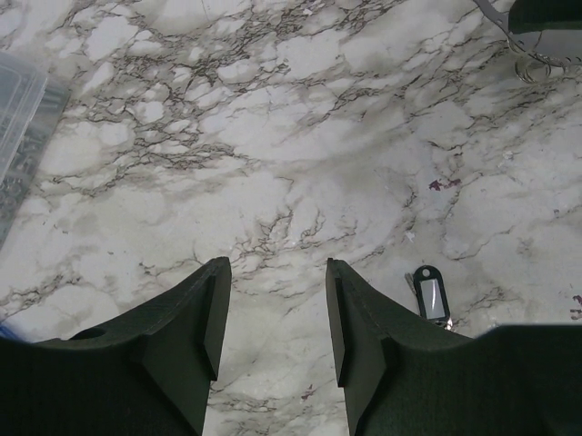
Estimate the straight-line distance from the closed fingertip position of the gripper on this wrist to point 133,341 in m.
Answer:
0.088

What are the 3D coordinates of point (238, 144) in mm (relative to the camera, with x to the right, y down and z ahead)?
(-50, -70, 323)

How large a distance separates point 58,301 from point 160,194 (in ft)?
0.466

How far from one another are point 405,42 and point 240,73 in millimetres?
149

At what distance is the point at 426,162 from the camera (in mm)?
294

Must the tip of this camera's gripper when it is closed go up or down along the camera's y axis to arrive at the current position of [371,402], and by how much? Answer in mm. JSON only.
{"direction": "down", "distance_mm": 17}

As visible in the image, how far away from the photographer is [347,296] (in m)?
0.103

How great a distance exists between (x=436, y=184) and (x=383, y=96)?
0.089 metres

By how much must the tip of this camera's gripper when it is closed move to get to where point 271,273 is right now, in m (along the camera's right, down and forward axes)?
(-0.013, 0.025, 0.156)

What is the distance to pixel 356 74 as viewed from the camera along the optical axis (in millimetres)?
312

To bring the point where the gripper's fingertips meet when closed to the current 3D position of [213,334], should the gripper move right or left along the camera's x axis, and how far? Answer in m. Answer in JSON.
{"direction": "left", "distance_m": 0.020}

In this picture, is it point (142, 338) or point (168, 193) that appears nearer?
point (142, 338)

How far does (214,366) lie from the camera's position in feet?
0.388

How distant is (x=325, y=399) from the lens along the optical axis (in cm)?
28.8

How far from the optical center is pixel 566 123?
280mm

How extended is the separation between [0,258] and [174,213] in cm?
18.9

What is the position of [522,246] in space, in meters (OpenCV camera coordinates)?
(0.178, 0.019, 0.276)

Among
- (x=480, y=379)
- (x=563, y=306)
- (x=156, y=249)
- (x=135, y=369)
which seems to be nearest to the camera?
(x=480, y=379)

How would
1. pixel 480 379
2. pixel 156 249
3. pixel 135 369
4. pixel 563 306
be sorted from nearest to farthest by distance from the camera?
1. pixel 480 379
2. pixel 135 369
3. pixel 563 306
4. pixel 156 249

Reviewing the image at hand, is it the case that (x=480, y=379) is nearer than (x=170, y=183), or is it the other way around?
(x=480, y=379)

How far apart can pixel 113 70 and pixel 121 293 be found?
22.1cm

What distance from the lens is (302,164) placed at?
0.311 metres

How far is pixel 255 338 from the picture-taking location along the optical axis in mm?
302

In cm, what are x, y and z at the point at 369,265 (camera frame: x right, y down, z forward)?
(6.2, 3.6, 29.3)

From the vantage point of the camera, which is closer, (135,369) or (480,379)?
(480,379)

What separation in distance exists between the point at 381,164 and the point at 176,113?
196 mm

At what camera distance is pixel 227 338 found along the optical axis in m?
0.306
